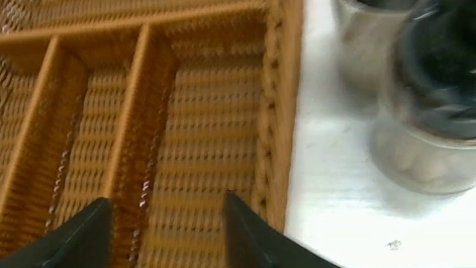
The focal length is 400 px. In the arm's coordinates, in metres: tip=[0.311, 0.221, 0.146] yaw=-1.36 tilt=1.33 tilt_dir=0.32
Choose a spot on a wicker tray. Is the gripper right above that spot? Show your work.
Wicker tray: pixel (169, 46)
Where the gripper would land: (252, 256)
Error right in the image ≈ -0.039 m
Error up in the image ≈ 0.151 m
Image right, in the arm's axes = (cos(yaw), sin(yaw)) = (cos(-1.36), sin(-1.36)) = (0.209, -0.978)
Image up, in the arm's axes = (-sin(yaw), cos(yaw)) = (0.978, 0.209)
Move = error right × image right + error up × image up = -0.039 × (0.209, -0.978) + 0.151 × (0.978, 0.209) = (0.140, 0.070) m
New position = tip + move = (0.311, 0.221) + (0.140, 0.070) = (0.451, 0.291) m
Length of the move = √(0.140² + 0.070²) = 0.157 m
Lined up (within 0.02 m)? 0.157 ≥ 0.02, so no
